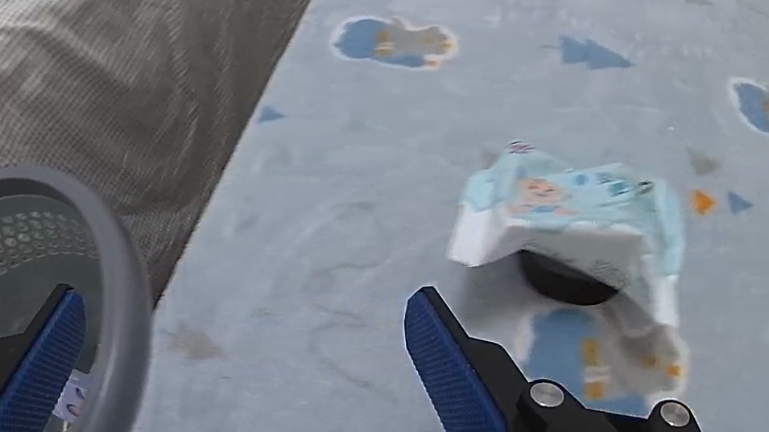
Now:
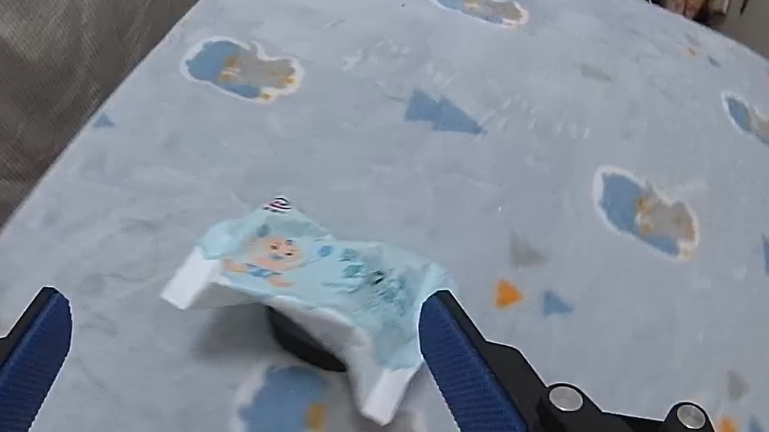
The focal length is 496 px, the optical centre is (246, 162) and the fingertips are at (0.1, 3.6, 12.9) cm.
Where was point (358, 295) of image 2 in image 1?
[633, 207]
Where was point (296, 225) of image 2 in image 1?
[542, 163]
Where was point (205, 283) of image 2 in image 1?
[497, 230]
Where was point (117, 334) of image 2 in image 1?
[367, 326]
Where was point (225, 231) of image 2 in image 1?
[484, 180]
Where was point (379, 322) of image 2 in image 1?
[653, 231]
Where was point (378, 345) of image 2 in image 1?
[657, 252]
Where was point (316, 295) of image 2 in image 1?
[602, 215]
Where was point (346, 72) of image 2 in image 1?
[495, 30]
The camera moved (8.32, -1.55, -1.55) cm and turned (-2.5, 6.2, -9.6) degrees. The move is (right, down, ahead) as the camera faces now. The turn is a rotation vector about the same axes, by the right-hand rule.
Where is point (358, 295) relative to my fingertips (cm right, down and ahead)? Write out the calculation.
In image 1: (633, 207)
Lens distortion: too large to triangulate
Depth: about 17.4 cm
Right of the camera: about 4.1 cm
Down from the camera: about 4.9 cm
Offset = (right, down, depth) - fingertips = (4.1, 4.9, 17.4) - (0.1, 3.6, 12.9) = (4.0, 1.3, 4.5) cm
Between the fingers? no
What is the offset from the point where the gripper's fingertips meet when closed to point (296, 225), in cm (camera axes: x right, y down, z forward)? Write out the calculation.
In image 1: (542, 163)
Lens distortion: too large to triangulate
Depth: about 21.1 cm
Right of the camera = (x - centre x) * depth / focal length = (296 - 246) * 21.1 / 496 = 2.1 cm
Down from the camera = (y - centre y) * depth / focal length = (225 - 162) * 21.1 / 496 = 2.7 cm
Offset = (right, down, depth) - fingertips = (2.1, 2.7, 21.1) - (0.1, 3.6, 12.9) = (2.0, -0.9, 8.2) cm
Between the fingers? no
